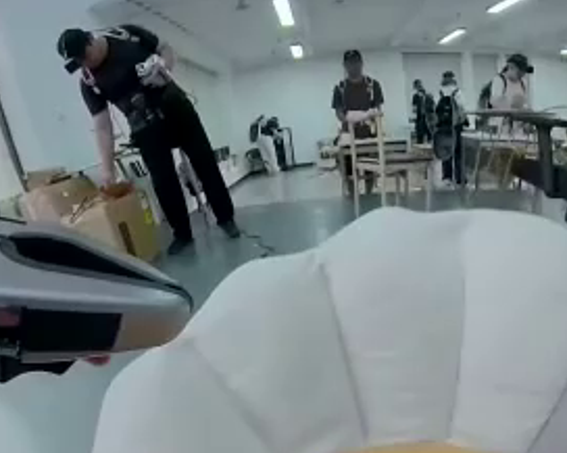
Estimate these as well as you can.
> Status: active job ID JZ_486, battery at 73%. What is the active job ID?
The active job ID is JZ_486.
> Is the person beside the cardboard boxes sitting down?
No, the person beside the cardboard boxes is standing and leaning over.
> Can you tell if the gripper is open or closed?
No, the view doesn't show enough of the gripper to tell whether it is open or closed.
> Is the point at (88, 191) less than 80 cm away from where the picture was taken?
no
> Can you measure the point at (480, 197) to the white petal-shaped seat at (501, 332)?
approximately 275.4 cm
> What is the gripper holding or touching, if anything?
It isn't clear that the gripper is holding or touching anything, though a large white padded object with seams is right in front of the camera.
> Please report the distance between the lens and the white petal-shaped seat at (501, 332).
approximately 39.0 cm
